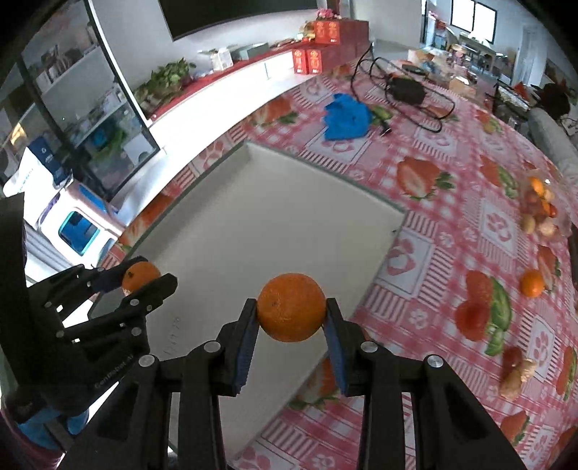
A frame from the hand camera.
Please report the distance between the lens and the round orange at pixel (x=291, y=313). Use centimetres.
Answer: 10.0
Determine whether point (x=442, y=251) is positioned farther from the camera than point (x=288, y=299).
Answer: Yep.
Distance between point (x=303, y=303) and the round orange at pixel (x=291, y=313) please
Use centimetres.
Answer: 0.7
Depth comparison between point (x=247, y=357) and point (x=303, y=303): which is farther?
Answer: point (x=303, y=303)
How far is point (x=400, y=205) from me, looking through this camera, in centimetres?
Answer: 18.3
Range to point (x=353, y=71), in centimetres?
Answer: 40.0
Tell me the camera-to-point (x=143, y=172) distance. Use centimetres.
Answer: 121.0
